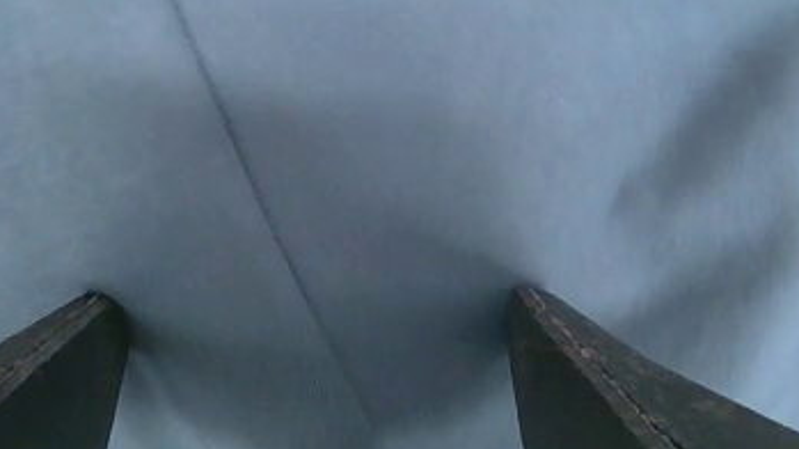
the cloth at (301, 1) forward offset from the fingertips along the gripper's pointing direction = 3 cm
